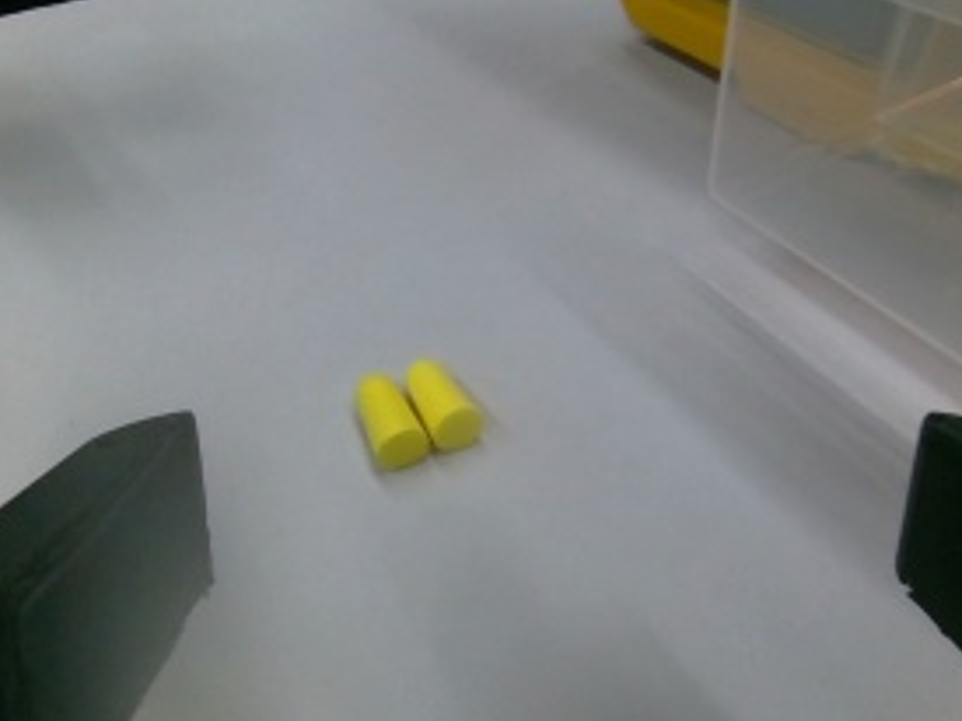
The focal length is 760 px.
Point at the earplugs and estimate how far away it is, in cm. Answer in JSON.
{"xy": [449, 407], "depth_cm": 17.5}
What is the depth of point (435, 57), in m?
0.326
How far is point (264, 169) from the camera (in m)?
0.271
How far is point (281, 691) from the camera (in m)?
0.144
